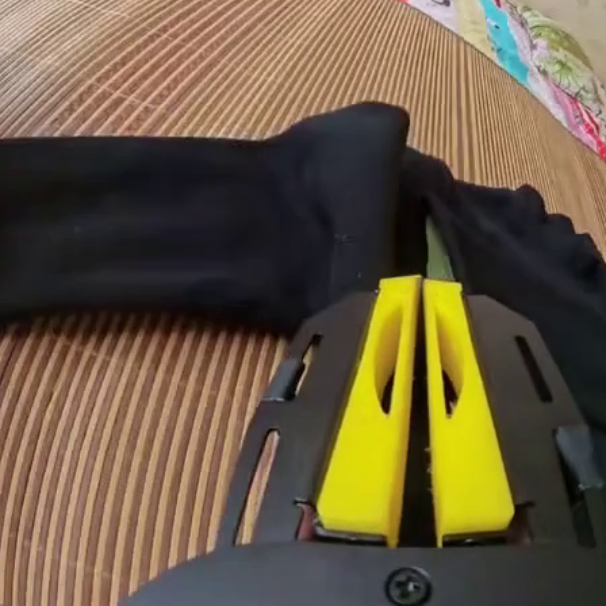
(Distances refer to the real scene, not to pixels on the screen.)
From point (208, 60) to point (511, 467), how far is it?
393 mm

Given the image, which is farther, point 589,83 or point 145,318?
point 589,83

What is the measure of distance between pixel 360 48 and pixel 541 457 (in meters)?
0.513

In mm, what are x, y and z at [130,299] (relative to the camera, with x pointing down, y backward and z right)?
(-1, -195, -91)

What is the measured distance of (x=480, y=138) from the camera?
1.440 ft

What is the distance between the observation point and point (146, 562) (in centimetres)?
16.2

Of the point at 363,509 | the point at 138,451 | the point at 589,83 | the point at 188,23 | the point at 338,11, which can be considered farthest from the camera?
the point at 589,83

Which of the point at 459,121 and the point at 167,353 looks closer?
the point at 167,353

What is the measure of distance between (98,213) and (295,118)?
0.201 meters

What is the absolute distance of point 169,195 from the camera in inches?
9.02

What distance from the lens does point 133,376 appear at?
0.663 ft

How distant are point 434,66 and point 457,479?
1.953 ft

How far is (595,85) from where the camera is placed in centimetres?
86.0

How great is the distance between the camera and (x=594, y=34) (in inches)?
36.83

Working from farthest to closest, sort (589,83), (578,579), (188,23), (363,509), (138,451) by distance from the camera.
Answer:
1. (589,83)
2. (188,23)
3. (138,451)
4. (363,509)
5. (578,579)

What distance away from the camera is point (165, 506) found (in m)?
0.178

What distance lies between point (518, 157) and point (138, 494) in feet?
1.892

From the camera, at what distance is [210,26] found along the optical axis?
34.8 centimetres

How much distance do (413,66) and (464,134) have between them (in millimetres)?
131

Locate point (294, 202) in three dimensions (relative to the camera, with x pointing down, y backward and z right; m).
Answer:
(-0.066, -0.252, -0.008)

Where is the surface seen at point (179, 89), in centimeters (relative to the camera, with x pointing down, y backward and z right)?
(-17.5, -29.7, -11.6)

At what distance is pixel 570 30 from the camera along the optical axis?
0.970m

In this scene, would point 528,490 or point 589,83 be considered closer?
point 528,490
